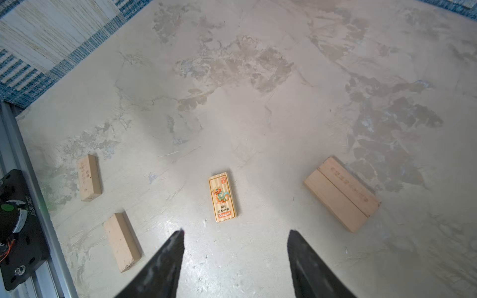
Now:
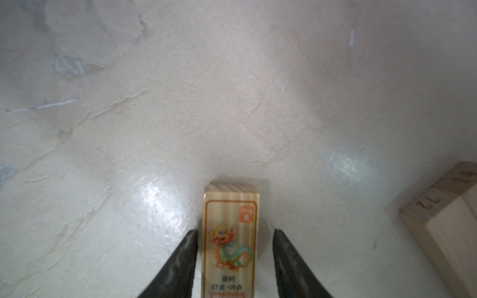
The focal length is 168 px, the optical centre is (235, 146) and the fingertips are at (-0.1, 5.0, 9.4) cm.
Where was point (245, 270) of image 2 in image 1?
[228, 201]
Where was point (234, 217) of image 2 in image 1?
[219, 182]
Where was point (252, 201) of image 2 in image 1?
[224, 175]
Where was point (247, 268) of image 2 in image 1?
[228, 200]
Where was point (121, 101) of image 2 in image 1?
[192, 150]
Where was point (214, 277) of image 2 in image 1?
[217, 207]
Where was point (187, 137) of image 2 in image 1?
[213, 159]
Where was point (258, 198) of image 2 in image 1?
[226, 173]
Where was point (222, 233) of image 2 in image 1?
[216, 190]
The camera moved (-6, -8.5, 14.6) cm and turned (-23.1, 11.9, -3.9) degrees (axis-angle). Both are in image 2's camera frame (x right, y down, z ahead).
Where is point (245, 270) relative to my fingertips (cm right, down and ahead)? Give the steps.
Same point in image 1: (228, 201)
Lens distortion: small
With the camera's turn undone = (228, 201) rotated by (23.1, -11.9, 3.9) degrees = (192, 130)
Parallax in y = 130 - 270 = -140 px
Pixels from centre = 130 - 146 = -16 px
Depth = (focal length * move down - pixels from centre * move ahead) / parallax = (168 * (-8.5) - (-16) * 14.6) / (-140) = (-1428 - (-233.6)) / (-140) = -1194.4 / (-140) = 8.5 cm
Right of the camera ~ 0.5 cm
Down from the camera ~ 5.9 cm
From the fingertips = (right, down, depth) - fingertips = (0.5, 5.9, 8.5) - (-0.1, 5.0, 9.4) = (0.6, 0.9, -0.9) cm
Between the fingers? yes
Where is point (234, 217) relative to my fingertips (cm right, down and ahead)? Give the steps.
Same point in image 1: (219, 182)
Lens distortion: small
With the camera's turn undone = (219, 182) rotated by (23.1, -11.9, 3.9) degrees = (182, 111)
Parallax in y = 111 - 217 = -106 px
Pixels from centre = 111 - 146 = -35 px
Depth = (focal length * move down - pixels from centre * move ahead) / parallax = (168 * (-8.5) - (-35) * 14.6) / (-106) = (-1428 - (-511)) / (-106) = -917 / (-106) = 8.7 cm
Right of the camera ~ -0.1 cm
Down from the camera ~ 3.4 cm
From the fingertips = (right, down, depth) - fingertips = (-0.1, 3.4, 8.7) - (-0.1, 5.0, 9.4) = (0.0, -1.6, -0.7) cm
Between the fingers? no
